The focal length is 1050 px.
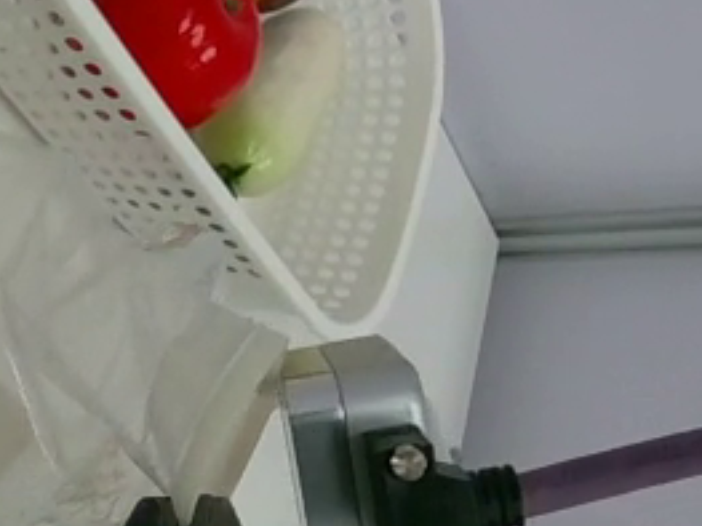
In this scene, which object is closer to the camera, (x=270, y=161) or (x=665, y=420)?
(x=270, y=161)

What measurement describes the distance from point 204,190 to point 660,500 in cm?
58.3

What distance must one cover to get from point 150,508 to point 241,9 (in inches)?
13.06

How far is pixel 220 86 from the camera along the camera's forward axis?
17.15 inches

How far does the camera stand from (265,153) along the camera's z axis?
49.6cm

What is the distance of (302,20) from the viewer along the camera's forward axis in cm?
55.0

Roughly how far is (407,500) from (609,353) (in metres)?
0.791

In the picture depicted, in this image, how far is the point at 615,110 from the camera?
33.23 inches

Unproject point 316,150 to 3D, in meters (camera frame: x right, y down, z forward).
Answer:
(-0.021, -0.061, 0.595)

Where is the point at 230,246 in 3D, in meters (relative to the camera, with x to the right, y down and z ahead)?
(-0.050, -0.006, 0.432)

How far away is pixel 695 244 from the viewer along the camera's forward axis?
3.105ft

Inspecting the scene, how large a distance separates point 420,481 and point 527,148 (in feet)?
2.497

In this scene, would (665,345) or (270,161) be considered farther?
(665,345)

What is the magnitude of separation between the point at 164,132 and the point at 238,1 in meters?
0.092

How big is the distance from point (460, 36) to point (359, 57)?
0.216 metres

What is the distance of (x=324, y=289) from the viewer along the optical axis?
1.750ft

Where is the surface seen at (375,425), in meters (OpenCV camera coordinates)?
(0.004, 0.026, 0.169)

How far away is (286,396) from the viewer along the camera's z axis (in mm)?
171

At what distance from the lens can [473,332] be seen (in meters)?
0.921

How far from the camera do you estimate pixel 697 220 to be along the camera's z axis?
36.95 inches
